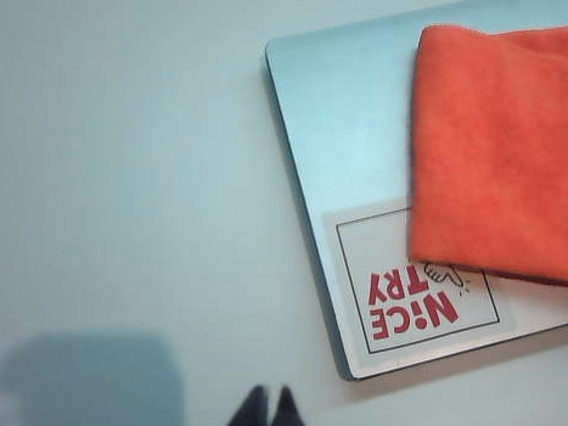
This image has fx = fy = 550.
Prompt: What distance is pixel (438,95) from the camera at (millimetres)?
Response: Estimated at 333 mm.

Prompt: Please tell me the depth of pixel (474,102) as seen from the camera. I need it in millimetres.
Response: Close to 333 mm.

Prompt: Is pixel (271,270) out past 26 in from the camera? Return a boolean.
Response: False

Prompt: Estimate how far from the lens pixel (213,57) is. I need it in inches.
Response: Pixel (213,57) sits about 15.7 in away.

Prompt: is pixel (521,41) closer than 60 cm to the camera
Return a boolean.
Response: True

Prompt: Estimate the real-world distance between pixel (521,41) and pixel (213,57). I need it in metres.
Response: Somewhere around 0.213 m.

